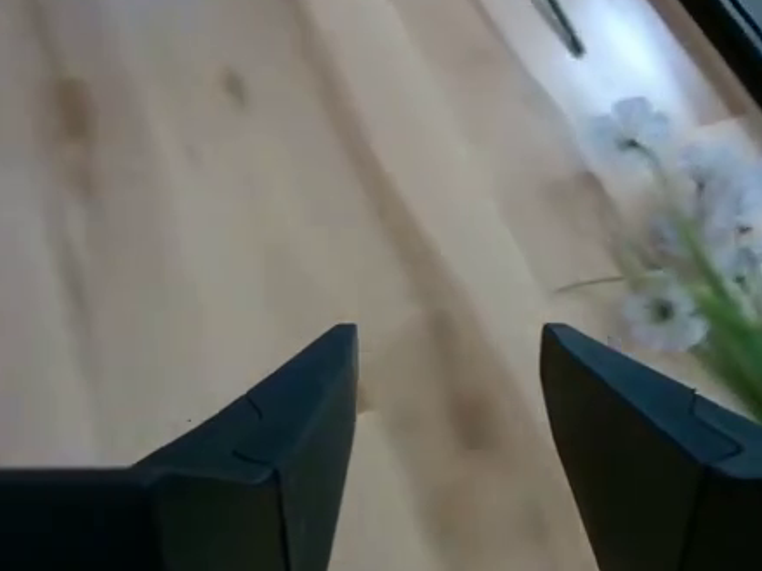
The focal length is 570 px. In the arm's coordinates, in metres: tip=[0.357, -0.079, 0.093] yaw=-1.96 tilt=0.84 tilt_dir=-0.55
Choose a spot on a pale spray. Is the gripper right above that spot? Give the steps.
Pale spray: pixel (709, 262)
Spot straight below the gripper: (386, 439)
Offset right in the picture: about 0.138 m
Offset up in the picture: about 0.076 m
Picture right, in the arm's axes = (cos(yaw), sin(yaw)) = (cos(-1.96), sin(-1.96)) = (-0.379, -0.925)
Picture up, in the arm's axes = (-sin(yaw), cos(yaw)) = (0.925, -0.379)
Move = offset right * picture right + offset up * picture up = 0.138 * (-0.379, -0.925) + 0.076 * (0.925, -0.379) = (0.018, -0.156) m
Goal = tip + move = (0.357, -0.079) + (0.018, -0.156) = (0.375, -0.235) m
Length of the move = sqrt(0.018^2 + (-0.156)^2) = 0.157 m
Lined up (within 0.02 m)? 0.157 >= 0.02, so no
